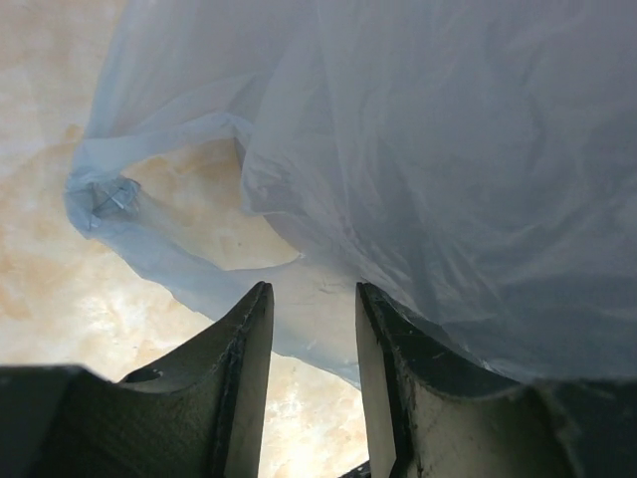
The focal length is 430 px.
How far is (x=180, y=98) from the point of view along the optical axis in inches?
8.03

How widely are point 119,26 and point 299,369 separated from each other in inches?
8.41

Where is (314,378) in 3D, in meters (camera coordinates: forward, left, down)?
(0.287, 0.003, 0.093)

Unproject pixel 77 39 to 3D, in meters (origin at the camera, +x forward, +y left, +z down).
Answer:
(0.177, 0.101, -0.083)

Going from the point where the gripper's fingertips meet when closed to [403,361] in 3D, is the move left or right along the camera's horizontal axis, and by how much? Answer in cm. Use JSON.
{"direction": "right", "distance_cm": 1.8}

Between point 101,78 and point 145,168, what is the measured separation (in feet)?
0.141

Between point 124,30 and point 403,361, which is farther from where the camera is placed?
point 124,30

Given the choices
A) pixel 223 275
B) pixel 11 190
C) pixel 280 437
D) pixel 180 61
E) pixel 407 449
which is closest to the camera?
pixel 407 449

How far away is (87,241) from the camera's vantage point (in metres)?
0.196

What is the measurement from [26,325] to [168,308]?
63 mm

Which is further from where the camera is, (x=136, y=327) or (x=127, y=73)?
(x=136, y=327)

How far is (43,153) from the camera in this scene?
0.590 feet

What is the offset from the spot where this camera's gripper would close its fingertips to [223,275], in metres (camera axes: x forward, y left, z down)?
(0.087, 0.051, 0.001)

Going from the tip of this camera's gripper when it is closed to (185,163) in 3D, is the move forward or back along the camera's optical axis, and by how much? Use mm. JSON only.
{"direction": "forward", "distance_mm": 63}

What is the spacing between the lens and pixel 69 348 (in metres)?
0.203

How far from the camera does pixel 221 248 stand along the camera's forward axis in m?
0.232

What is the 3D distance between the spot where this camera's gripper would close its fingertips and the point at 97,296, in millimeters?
119

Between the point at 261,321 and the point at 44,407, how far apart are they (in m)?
0.089

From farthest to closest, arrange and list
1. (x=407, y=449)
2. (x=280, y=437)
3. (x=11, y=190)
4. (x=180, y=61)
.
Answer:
1. (x=280, y=437)
2. (x=180, y=61)
3. (x=11, y=190)
4. (x=407, y=449)

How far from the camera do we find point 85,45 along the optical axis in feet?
0.586

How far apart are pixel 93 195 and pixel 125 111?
41 millimetres

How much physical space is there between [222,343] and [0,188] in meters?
0.145

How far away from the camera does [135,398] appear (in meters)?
0.042

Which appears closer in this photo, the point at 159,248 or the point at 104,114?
the point at 104,114

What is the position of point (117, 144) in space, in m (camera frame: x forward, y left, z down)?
(0.194, 0.092, -0.043)

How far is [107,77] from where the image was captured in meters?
0.186

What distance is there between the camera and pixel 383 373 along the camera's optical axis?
0.088 meters
